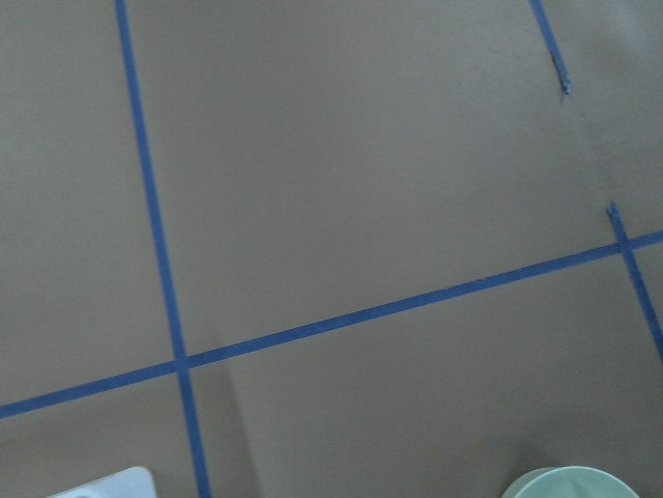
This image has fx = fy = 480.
The scene depth at point <394, 184> is 17.2 inches.
From the viewpoint of this photo, point <169, 293> is 16.4 inches away.
The Euclidean distance from point <609, 127> to point <508, 224> measures 5.4 inches.
The scene depth at point <92, 153> is 17.3 inches.
The range from the camera to point <449, 400> is 15.8 inches.
In this image, the depth of point <378, 205> is roughly 17.1 inches.
The range from the camera to point <508, 224> is 17.0 inches.
